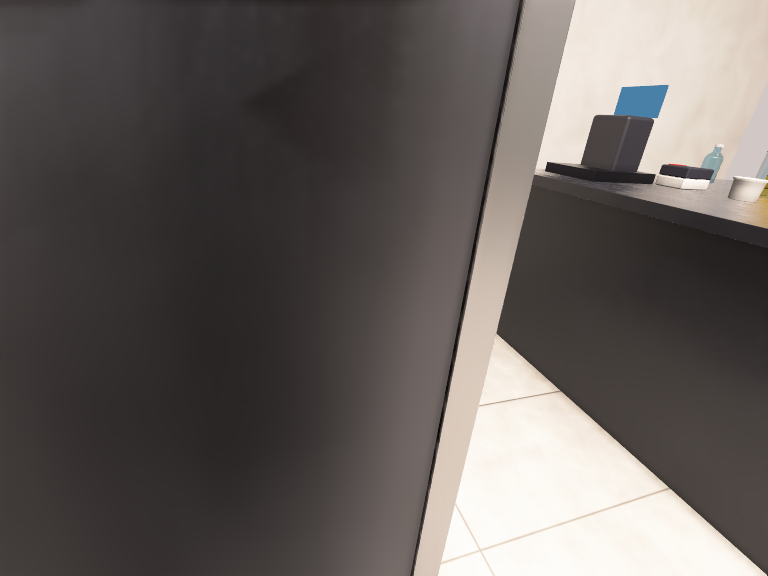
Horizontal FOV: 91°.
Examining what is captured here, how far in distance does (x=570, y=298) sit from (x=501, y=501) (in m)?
0.952

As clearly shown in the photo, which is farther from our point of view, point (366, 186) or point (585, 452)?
point (585, 452)

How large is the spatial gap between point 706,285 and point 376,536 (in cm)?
135.6

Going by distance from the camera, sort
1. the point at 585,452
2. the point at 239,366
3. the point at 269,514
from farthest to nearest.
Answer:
1. the point at 585,452
2. the point at 269,514
3. the point at 239,366

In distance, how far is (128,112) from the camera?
7.85 inches

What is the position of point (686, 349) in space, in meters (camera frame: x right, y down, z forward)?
(1.035, 0.210, 1.296)

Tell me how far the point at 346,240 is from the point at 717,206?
5.463ft

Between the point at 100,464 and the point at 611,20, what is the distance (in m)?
3.625

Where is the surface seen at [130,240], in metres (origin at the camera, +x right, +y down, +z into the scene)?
(-0.150, -0.028, 0.224)

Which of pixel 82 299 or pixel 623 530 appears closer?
pixel 82 299

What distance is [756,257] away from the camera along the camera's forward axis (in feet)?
3.619

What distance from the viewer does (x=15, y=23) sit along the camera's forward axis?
0.173 metres

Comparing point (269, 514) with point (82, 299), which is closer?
point (82, 299)

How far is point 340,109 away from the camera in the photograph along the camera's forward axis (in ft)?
0.760

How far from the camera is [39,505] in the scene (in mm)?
276

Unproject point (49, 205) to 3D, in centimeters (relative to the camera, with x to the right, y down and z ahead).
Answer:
(-18.1, -4.5, 20.5)

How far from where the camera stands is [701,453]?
1.270 m

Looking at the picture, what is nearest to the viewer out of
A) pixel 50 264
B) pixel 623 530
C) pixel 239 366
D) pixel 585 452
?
pixel 50 264

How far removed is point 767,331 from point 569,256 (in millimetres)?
755

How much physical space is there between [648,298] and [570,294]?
1.201 ft

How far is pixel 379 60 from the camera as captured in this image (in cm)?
22.8

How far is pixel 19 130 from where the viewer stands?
188mm

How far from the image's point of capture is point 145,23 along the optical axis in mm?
187
